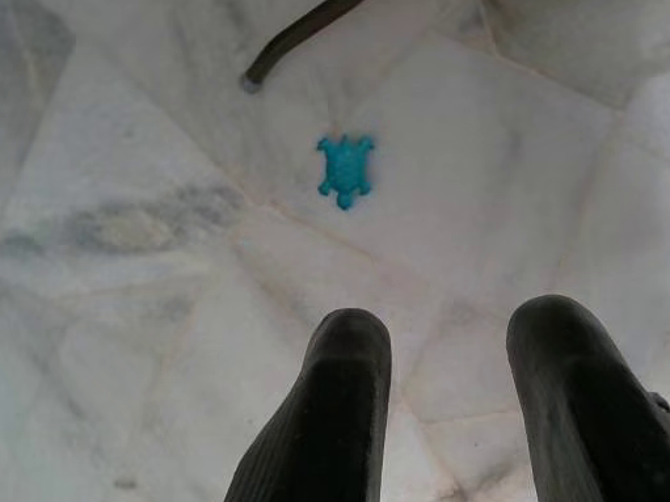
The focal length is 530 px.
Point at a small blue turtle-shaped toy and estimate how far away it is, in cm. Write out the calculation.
Location: (346, 177)
Edges: (342, 208), (346, 135)
Size in pixels = √((346 - 342)² + (208 - 135)²) = 73 px
Physical size ≈ 9.3 cm
Depth = focal length × physical size / size in pixels = 530 × 9.3 / 73 = 67.5 cm
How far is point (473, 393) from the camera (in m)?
0.661
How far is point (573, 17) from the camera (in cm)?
64.2
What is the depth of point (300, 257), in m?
0.688
